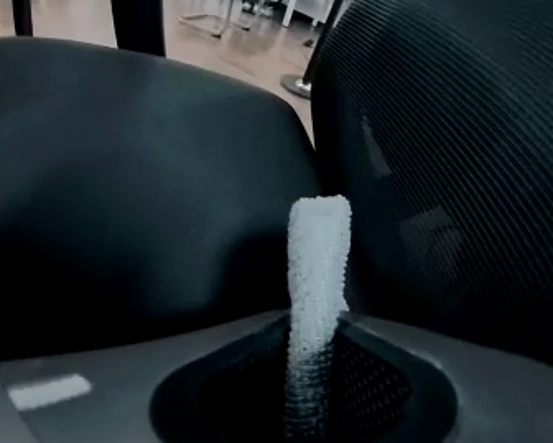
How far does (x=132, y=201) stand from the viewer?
0.479 ft

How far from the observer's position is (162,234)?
0.14 metres

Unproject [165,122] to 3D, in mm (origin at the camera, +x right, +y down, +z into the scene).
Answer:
(-92, -77, 187)

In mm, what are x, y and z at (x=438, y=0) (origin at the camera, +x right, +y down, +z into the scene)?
(124, -173, 124)

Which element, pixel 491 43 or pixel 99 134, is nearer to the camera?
pixel 491 43

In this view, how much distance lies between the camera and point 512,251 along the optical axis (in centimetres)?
9.7

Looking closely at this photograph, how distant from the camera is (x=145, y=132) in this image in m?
0.17

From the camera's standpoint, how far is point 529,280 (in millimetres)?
89

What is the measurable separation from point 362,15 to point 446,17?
8.7 cm

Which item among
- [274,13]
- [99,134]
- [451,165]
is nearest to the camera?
[451,165]

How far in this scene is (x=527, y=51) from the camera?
0.08 meters

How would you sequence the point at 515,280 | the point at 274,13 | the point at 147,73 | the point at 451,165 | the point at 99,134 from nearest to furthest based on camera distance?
1. the point at 515,280
2. the point at 451,165
3. the point at 99,134
4. the point at 147,73
5. the point at 274,13

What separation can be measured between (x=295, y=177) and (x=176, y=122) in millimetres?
113

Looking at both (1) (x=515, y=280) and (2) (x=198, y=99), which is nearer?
(1) (x=515, y=280)

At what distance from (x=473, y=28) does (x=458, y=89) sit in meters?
0.05

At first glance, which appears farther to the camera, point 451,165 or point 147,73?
point 147,73

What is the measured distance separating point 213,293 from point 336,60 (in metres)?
0.24

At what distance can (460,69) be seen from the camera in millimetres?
118

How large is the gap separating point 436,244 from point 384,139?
0.298 ft

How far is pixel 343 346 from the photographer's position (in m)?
0.08

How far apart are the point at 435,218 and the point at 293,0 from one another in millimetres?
3119

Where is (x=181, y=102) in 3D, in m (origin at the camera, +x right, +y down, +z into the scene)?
(-0.088, -0.104, 0.206)

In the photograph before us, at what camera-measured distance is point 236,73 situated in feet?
4.11
